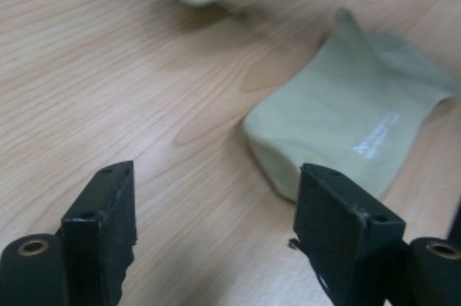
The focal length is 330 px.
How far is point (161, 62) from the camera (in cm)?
18.6
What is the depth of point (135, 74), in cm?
17.7
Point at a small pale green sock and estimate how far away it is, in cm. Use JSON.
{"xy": [338, 120], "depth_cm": 18.8}
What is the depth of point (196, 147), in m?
0.158
